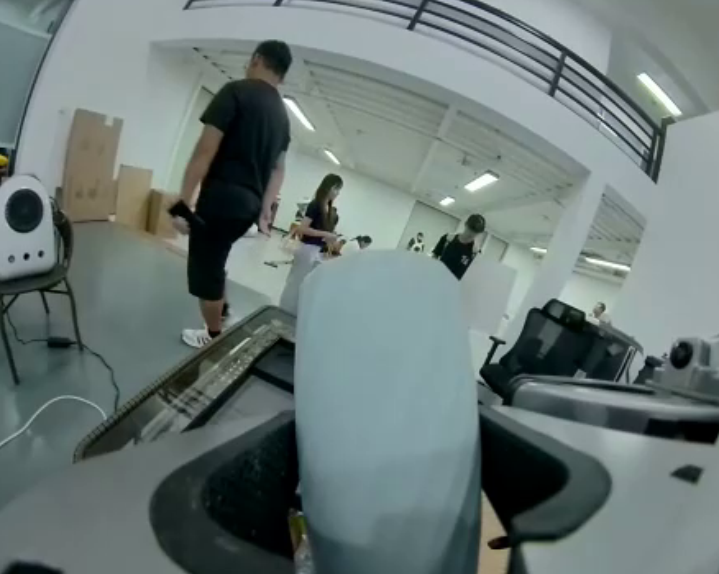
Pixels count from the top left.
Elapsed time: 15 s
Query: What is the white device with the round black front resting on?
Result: A chair
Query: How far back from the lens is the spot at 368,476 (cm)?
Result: 7.5 cm
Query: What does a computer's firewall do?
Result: Filters network traffic
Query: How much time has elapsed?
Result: 15 seconds have elapsed.
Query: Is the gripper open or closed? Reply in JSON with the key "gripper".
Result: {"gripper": "closed"}
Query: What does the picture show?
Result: A wide-angle view of a bright indoor workspace with several people, chairs and cardboard, and a large pale rounded object close to the camera.
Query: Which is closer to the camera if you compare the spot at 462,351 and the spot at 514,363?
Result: The spot at 462,351
